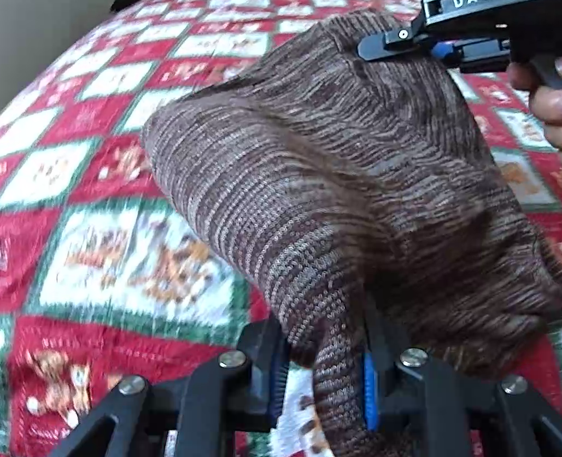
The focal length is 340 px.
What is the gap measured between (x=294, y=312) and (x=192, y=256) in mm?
108

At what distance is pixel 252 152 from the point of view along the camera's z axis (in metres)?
0.12

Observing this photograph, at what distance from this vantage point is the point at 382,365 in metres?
0.07

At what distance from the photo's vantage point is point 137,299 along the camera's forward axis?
0.546ft

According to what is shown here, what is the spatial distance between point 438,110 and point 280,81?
0.09m

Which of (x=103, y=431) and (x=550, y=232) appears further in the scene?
(x=550, y=232)

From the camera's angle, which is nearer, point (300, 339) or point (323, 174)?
point (300, 339)

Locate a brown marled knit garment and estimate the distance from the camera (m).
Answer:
(333,187), 0.117 m

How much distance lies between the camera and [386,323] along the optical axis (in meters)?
0.09

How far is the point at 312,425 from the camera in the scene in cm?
12.8

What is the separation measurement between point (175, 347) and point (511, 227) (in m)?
0.18

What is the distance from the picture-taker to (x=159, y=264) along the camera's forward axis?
182 mm

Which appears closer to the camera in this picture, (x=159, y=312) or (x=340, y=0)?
(x=159, y=312)

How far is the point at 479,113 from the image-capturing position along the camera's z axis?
31.4 cm

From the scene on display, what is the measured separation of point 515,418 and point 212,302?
0.14 m

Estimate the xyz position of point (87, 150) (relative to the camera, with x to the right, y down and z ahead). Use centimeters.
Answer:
(-17.1, -6.4, 25.2)

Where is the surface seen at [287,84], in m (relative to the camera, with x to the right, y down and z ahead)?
(0.002, -0.084, 0.182)

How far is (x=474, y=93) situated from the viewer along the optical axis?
1.145ft
